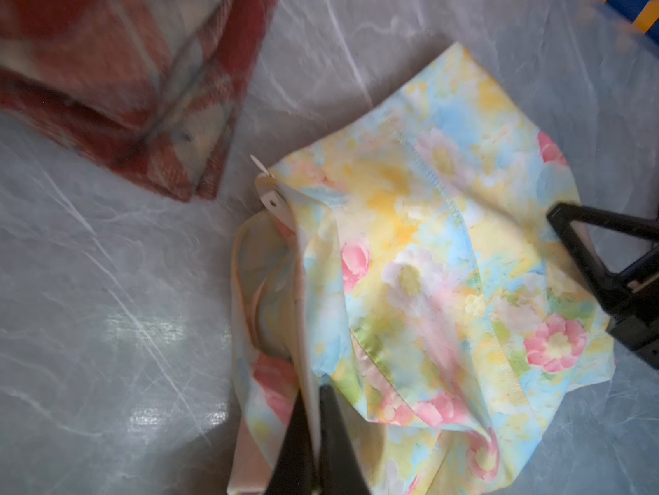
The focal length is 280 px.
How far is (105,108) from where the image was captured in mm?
106

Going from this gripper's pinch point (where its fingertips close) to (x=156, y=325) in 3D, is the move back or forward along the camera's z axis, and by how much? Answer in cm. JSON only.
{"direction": "forward", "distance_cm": 7.5}

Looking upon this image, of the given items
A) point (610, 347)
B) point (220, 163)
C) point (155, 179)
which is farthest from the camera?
point (610, 347)

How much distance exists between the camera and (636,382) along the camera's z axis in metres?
0.381

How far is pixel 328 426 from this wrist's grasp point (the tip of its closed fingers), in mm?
22

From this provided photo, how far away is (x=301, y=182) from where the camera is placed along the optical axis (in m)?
0.161

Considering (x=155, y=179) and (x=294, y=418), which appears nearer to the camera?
(x=294, y=418)

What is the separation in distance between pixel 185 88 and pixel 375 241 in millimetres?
131

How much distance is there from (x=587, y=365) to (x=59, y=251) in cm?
42.0

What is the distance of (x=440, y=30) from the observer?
224 millimetres

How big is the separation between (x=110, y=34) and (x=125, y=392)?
179 mm

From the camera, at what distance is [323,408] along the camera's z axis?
8.0 centimetres

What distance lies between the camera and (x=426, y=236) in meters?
0.183

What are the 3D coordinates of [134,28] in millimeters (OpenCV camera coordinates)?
(-79, -83, 107)

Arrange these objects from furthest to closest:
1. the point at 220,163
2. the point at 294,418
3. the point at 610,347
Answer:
the point at 610,347 > the point at 220,163 > the point at 294,418

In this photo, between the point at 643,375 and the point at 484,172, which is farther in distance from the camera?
the point at 643,375

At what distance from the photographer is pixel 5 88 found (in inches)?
4.00

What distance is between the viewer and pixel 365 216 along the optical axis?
6.55 inches

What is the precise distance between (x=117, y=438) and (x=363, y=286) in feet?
0.582

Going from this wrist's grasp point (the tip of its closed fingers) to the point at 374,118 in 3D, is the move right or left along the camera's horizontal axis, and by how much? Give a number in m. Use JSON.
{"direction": "right", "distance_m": 0.035}

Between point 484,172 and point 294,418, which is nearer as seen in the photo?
point 294,418

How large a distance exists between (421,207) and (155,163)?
150mm

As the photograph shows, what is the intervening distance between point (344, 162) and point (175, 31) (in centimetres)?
10.2

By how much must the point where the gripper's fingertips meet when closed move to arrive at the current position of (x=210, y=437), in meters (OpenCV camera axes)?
(-0.077, 0.073, 0.094)

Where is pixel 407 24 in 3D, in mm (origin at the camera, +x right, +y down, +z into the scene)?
(60, -160, 213)

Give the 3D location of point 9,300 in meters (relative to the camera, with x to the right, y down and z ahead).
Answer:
(-0.174, 0.027, 0.142)

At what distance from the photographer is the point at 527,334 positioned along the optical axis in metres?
0.232
